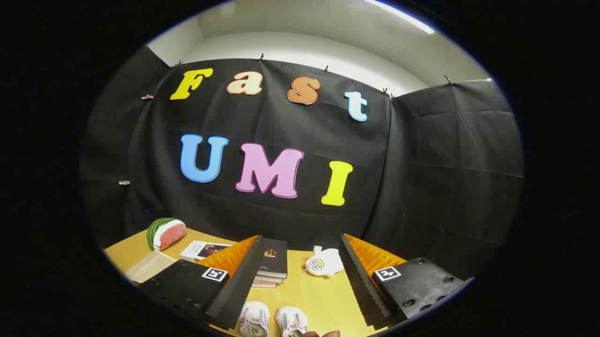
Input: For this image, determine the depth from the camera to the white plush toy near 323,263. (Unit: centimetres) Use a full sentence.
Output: The camera sees the white plush toy near 323,263 at a depth of 52.3cm.
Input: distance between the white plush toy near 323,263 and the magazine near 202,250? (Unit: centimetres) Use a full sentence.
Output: The 3D distance between the white plush toy near 323,263 and the magazine near 202,250 comes to 51.8cm.
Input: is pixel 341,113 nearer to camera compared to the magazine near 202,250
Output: No.
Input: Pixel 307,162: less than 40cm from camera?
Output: No.
